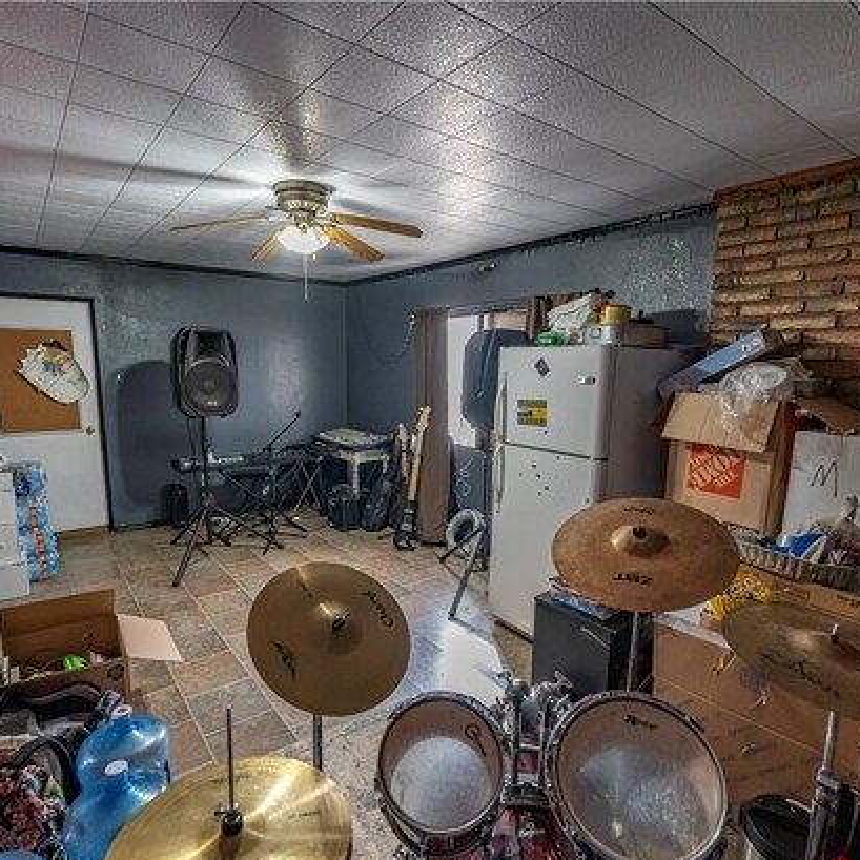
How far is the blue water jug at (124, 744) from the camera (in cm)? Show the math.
Opposite edges: (74, 759), (171, 758)
Real size ≈ 31.5 cm
Size in the image = √((171 - 74)² + (759 - 758)²) = 97 px
Focal length ≈ 540 px
Depth = focal length × real size / size in the image = 540 × 31.5 / 97 = 175.4 cm
